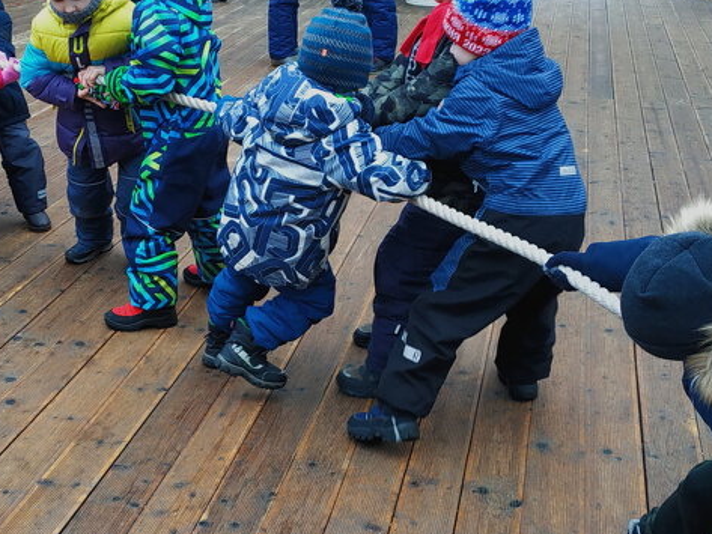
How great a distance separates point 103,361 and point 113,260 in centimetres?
98

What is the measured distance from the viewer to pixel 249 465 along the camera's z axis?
3.39 metres

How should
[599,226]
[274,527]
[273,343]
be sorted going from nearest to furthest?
[274,527] < [273,343] < [599,226]

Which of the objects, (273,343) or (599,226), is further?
(599,226)

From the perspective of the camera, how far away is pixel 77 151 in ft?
14.8

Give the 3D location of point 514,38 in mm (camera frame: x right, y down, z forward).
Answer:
(438, -635, 3334)

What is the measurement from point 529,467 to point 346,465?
532mm

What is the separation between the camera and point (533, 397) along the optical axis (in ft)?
12.6

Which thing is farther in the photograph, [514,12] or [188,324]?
[188,324]

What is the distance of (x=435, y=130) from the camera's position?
3.35 metres

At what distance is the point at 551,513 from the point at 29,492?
142cm

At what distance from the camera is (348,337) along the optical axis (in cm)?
426

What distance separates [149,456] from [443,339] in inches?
36.0

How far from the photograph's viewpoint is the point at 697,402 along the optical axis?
234 cm

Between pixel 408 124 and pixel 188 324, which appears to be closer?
pixel 408 124

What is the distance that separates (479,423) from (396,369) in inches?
15.6

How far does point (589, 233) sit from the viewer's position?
5.30 meters

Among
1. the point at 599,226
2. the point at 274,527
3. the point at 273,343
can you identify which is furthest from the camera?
the point at 599,226

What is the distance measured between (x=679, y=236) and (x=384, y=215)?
3.39 meters

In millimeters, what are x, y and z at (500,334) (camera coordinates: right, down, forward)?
(478, 226, 3945)

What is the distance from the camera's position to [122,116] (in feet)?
14.6

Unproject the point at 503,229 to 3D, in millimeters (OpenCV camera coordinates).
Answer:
(419, -106, 3395)

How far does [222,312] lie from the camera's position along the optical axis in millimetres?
3873
